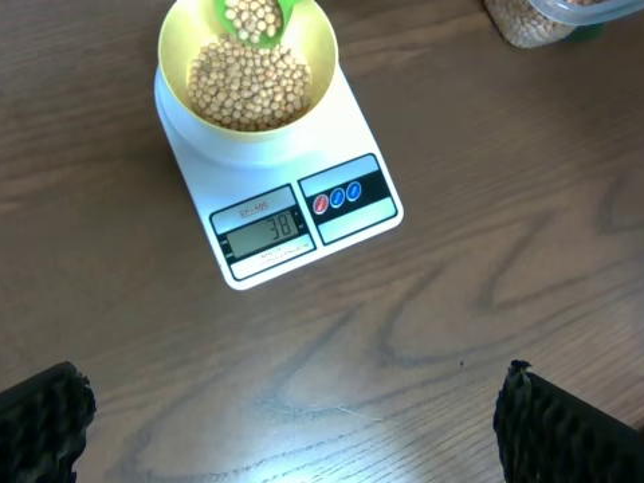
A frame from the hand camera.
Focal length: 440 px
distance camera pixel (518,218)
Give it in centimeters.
Roughly 39 centimeters from the viewpoint.
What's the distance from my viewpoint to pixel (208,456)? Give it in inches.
The depth is 12 inches.
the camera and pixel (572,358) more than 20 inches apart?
No
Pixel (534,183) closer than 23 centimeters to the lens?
No
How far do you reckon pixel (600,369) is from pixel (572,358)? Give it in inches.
That's roughly 1 inch.
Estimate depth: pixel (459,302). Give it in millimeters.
363 millimeters, roughly.
